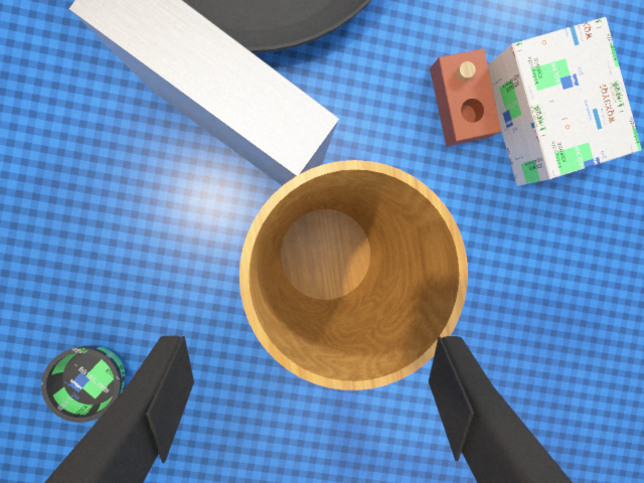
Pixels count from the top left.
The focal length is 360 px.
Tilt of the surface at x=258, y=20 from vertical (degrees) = 90 deg
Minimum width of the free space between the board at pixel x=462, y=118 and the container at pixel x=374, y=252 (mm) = 90 mm
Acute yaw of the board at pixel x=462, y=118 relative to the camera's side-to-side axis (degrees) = 77 deg
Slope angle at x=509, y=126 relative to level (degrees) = 90 deg
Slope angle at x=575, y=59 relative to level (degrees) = 0 deg
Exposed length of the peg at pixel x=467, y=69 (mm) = 7 mm
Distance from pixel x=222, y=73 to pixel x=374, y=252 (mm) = 160 mm
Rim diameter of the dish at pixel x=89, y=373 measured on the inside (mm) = 47 mm
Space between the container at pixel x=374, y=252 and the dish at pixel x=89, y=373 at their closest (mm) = 133 mm
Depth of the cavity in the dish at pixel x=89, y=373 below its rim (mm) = 14 mm
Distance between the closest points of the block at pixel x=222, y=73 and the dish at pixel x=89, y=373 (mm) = 176 mm
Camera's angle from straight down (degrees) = 4 deg
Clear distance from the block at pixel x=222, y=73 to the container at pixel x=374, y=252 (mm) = 6 mm
